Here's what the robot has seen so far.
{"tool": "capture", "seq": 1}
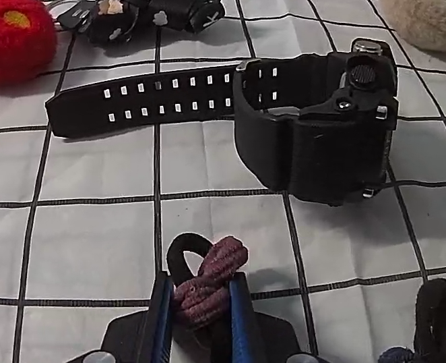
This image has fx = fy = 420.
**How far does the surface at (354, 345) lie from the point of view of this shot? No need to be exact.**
Close to 120mm.

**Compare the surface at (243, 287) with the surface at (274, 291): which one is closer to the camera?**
Going with the surface at (243, 287).

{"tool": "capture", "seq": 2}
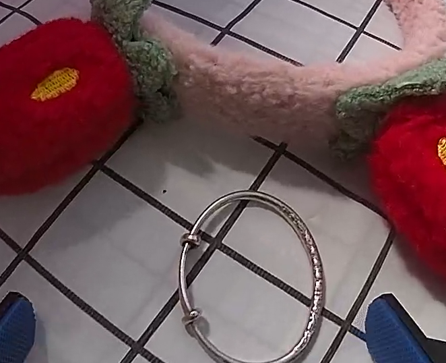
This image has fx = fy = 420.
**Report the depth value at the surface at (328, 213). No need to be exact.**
That's 129mm.

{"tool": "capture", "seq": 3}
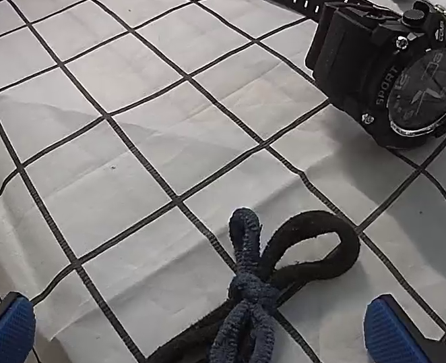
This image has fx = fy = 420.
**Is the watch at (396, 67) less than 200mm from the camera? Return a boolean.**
True

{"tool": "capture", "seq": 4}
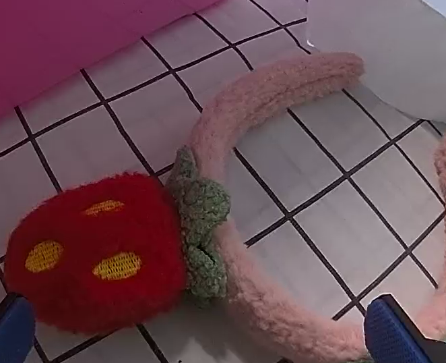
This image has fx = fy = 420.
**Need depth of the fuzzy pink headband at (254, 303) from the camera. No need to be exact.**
It's 128mm away.

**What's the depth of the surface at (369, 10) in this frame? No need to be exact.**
Roughly 194mm from the viewpoint.

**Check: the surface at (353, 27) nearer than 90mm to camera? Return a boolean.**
False

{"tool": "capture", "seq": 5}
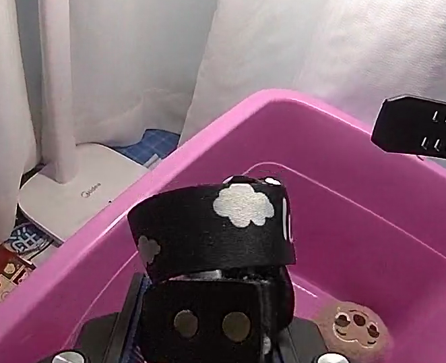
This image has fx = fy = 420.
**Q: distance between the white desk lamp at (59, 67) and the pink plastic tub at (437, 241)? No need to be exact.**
Roughly 368mm in a straight line.

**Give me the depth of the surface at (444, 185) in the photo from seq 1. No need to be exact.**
It's about 162mm away.

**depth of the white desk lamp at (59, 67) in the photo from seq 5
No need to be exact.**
The white desk lamp at (59, 67) in the photo from seq 5 sits about 346mm away.

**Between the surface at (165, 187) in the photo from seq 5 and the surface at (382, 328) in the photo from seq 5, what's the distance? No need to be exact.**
About 247mm.

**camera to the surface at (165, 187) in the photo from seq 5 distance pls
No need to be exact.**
Roughly 234mm from the viewpoint.

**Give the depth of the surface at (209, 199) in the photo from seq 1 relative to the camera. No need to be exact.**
About 150mm from the camera.

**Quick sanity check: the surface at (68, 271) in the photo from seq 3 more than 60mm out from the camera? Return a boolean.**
True

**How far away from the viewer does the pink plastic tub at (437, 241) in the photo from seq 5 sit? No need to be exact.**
Approximately 318mm.

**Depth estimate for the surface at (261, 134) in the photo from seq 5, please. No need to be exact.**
Close to 334mm.

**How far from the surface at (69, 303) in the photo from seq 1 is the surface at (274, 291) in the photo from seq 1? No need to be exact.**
Close to 67mm.

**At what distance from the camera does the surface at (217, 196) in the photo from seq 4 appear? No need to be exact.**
About 132mm from the camera.

